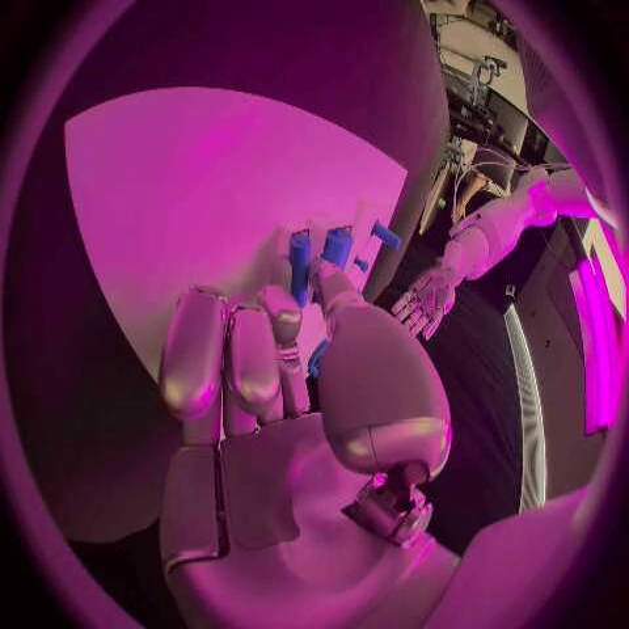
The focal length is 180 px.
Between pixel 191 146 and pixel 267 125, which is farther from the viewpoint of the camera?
pixel 267 125

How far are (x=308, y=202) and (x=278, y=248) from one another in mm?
38

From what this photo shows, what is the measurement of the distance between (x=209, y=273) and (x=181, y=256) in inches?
0.81

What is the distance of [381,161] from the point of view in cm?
18.0

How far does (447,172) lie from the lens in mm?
1097

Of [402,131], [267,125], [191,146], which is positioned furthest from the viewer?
[402,131]

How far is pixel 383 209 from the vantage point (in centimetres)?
25.0

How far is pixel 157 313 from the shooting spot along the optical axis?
7.8 centimetres

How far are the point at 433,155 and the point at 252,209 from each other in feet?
1.781

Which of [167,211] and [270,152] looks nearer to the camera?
[167,211]

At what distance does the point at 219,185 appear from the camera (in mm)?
75

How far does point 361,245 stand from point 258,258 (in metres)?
0.168

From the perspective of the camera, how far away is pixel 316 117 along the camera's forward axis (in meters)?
0.092

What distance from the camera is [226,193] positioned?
0.263 ft

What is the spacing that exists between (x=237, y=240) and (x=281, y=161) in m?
0.048

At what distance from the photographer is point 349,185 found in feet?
0.513

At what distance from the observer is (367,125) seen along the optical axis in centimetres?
12.9

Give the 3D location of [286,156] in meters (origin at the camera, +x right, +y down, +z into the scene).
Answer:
(-0.015, -0.079, 0.095)

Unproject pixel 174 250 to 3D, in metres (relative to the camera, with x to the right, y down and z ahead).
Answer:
(-0.070, -0.025, 0.073)

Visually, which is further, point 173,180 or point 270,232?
point 270,232

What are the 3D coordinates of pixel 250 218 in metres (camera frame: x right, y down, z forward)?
(-0.037, -0.047, 0.100)

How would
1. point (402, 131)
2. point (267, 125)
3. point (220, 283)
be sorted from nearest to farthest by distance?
point (267, 125) → point (220, 283) → point (402, 131)

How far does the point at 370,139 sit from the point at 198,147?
0.540ft
